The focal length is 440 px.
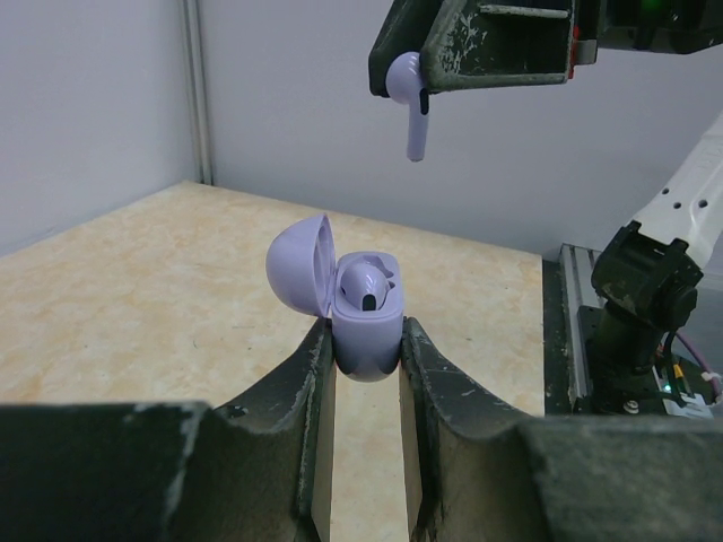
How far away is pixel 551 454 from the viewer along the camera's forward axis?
35 mm

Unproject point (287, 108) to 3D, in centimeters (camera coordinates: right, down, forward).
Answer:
(-14.9, -30.4, 82.1)

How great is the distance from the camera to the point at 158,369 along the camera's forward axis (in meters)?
0.432

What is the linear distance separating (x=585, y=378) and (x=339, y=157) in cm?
56.5

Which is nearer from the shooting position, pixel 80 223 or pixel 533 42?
pixel 533 42

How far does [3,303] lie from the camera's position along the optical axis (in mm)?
501

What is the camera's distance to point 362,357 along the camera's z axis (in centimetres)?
11.9

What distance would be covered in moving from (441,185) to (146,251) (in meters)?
0.493

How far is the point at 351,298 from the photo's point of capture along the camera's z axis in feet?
0.392

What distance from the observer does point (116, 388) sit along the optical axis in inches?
15.97

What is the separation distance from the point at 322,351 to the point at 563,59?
0.145 meters

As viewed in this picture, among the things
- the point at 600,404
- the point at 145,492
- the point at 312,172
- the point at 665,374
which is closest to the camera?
the point at 145,492

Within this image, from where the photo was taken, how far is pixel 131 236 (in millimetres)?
669

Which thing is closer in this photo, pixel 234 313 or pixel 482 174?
pixel 234 313

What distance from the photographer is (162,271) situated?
592 millimetres

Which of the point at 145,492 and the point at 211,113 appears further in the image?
the point at 211,113

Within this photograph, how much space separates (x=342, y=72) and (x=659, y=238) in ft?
1.852

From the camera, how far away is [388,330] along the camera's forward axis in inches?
4.58

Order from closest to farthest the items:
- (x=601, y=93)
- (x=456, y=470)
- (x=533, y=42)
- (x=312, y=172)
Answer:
(x=456, y=470) → (x=533, y=42) → (x=601, y=93) → (x=312, y=172)

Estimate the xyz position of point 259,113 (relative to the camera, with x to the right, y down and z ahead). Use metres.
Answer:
(-0.207, -0.304, 0.844)

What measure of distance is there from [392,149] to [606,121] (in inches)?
13.43

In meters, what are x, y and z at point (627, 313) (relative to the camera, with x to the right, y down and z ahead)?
(0.269, 0.043, 0.452)

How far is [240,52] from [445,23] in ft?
2.607
